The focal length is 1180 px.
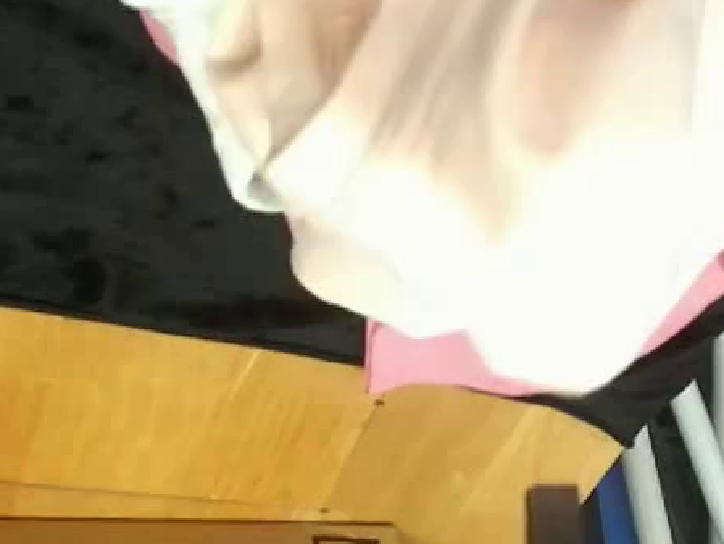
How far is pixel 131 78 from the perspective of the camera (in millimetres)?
453

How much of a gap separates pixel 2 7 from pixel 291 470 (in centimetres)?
27.6

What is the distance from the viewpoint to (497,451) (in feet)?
2.045

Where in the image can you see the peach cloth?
(513, 99)

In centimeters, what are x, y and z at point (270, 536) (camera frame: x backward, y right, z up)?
(-62.9, -4.8, -14.1)

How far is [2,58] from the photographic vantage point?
0.443 metres

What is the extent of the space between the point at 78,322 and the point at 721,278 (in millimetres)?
275

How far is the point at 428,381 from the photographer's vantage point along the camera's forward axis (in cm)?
56.7

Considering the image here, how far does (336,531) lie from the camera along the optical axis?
2.102 feet

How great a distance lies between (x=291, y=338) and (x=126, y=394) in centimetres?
8.3

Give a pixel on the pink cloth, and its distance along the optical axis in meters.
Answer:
[445,362], 0.548 meters

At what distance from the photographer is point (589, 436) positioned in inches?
24.44

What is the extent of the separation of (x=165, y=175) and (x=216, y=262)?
4.8cm

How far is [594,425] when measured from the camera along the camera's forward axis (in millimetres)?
613

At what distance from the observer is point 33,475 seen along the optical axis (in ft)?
1.926

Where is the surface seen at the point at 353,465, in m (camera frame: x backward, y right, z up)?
(-0.617, -0.004, -0.101)
